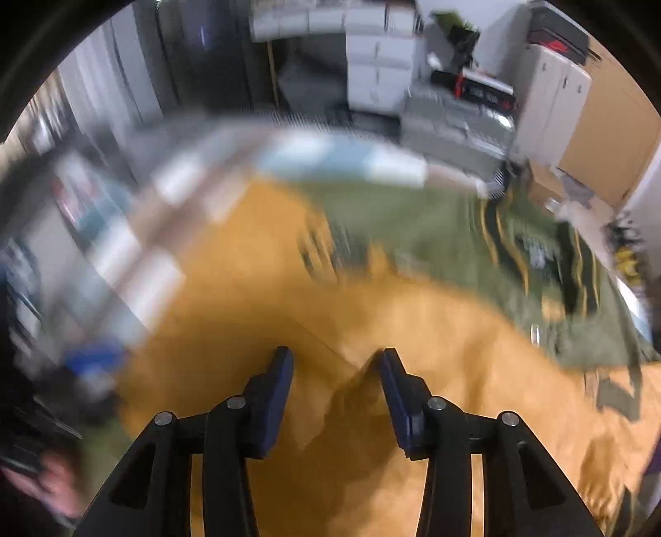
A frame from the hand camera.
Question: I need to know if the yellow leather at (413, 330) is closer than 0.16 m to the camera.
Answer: yes

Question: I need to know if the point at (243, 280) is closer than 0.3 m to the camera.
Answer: yes

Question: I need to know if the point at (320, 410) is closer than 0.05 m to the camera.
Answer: no

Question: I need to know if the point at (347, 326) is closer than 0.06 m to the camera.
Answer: no

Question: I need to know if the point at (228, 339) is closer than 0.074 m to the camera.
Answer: no

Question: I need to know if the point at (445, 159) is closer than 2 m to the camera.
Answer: yes

